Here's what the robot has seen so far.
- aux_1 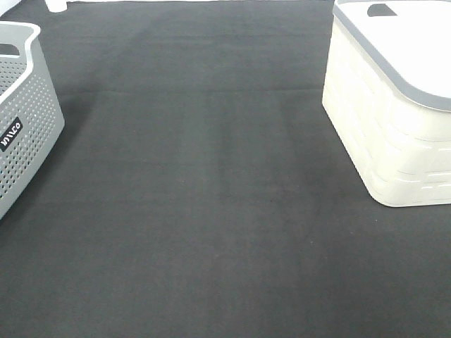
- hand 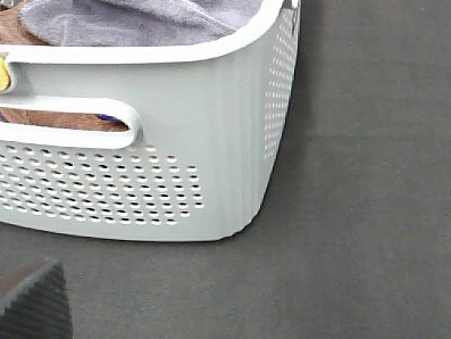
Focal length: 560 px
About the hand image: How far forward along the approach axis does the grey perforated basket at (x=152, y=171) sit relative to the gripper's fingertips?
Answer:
Approximately 201 millimeters.
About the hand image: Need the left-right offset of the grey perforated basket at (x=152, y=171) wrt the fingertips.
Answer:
Left by 75 millimeters.
